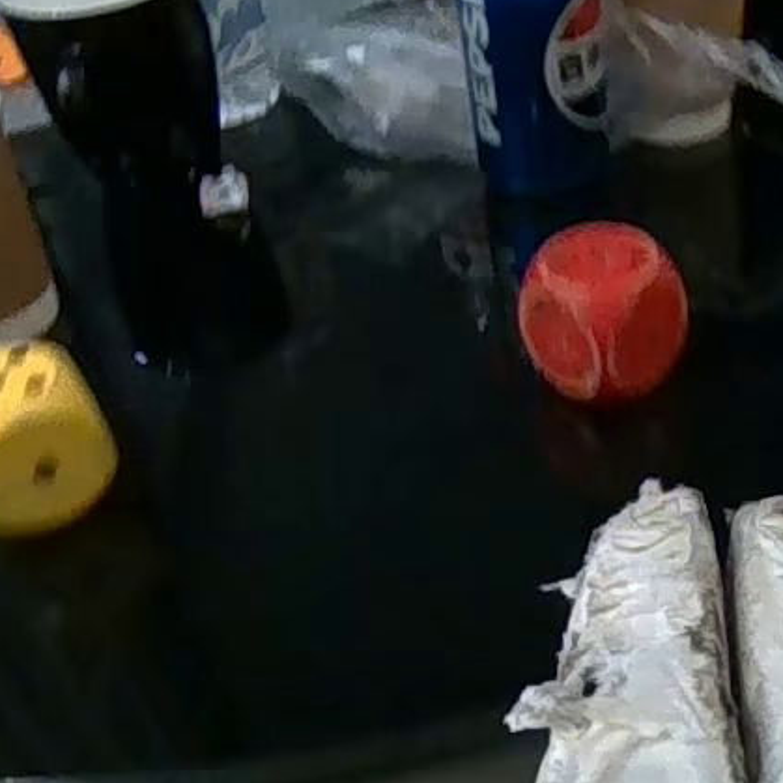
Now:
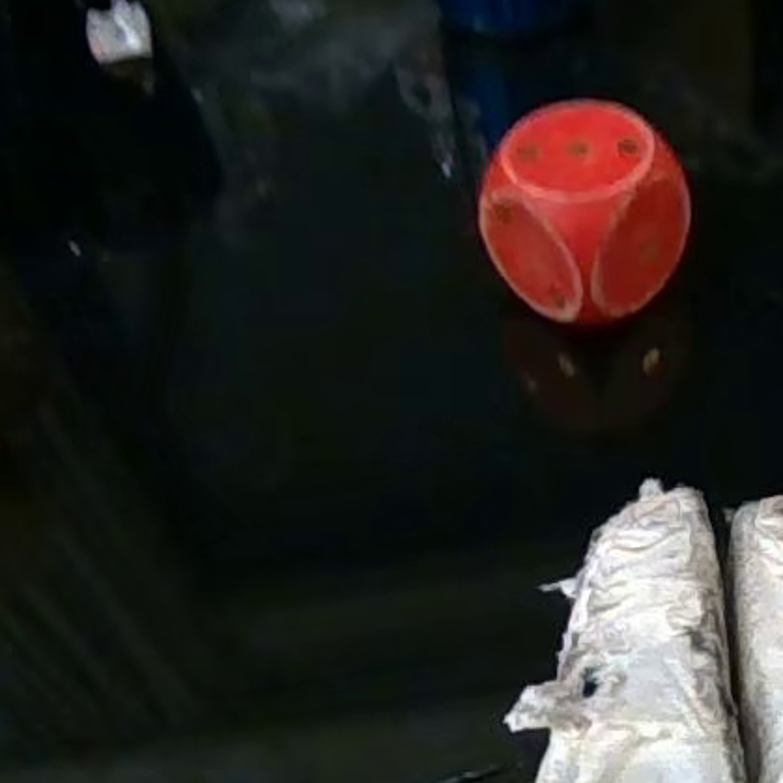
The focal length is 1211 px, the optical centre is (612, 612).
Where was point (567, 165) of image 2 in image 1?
[589, 264]
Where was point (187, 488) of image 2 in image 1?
[277, 518]
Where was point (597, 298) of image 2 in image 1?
[613, 374]
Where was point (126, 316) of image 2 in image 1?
[227, 397]
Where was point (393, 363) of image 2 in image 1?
[446, 430]
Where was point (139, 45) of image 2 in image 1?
[239, 203]
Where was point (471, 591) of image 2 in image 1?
[509, 590]
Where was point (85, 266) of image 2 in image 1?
[194, 361]
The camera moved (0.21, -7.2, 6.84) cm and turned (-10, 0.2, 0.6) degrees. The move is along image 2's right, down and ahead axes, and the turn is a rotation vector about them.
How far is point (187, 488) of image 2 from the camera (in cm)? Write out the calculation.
In image 1: (277, 518)
Lens distortion: small
With the camera's turn undone = (277, 518) rotated by (10, -0.2, -0.6) degrees = (260, 304)
Shift in y = 304 - 488 = -184 px
Pixels from centre = 304 - 612 = -308 px
Depth = (focal length * move down - pixels from centre * move ahead) / shift = (1211 * (-7.2) - (-308) * 6.84) / (-184) = (-8719.2 - (-2106.72)) / (-184) = -6612.48 / (-184) = 35.9 cm
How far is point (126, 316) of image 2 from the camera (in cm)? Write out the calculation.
In image 1: (227, 397)
Lens distortion: small
With the camera's turn undone = (227, 397) rotated by (10, -0.2, -0.6) degrees = (200, 174)
Shift in y = 174 - 316 = -142 px
Pixels from centre = 174 - 612 = -438 px
Depth = (focal length * move down - pixels from centre * move ahead) / shift = (1211 * (-7.2) - (-438) * 6.84) / (-142) = (-8719.2 - (-2995.92)) / (-142) = -5723.28 / (-142) = 40.3 cm
